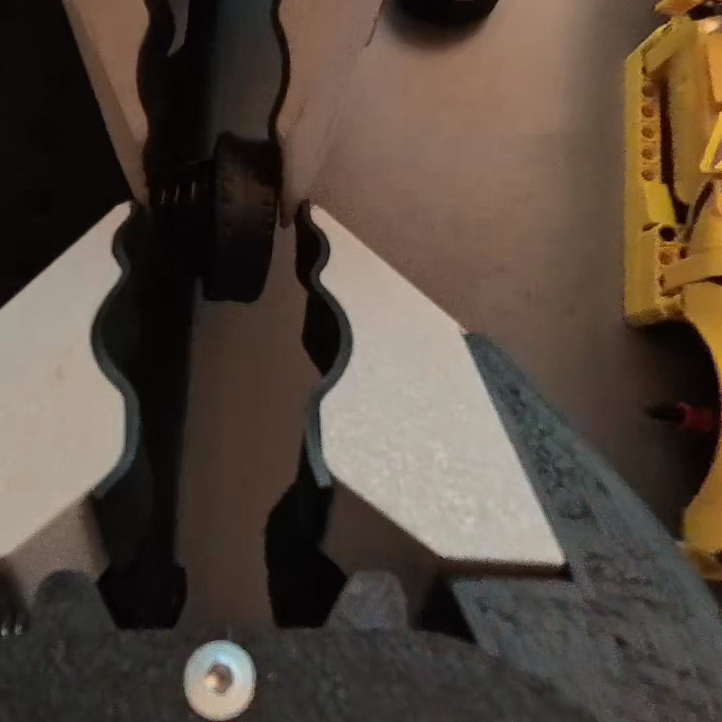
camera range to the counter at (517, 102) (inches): 9
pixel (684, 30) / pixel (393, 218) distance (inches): 4
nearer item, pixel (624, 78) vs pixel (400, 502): pixel (400, 502)
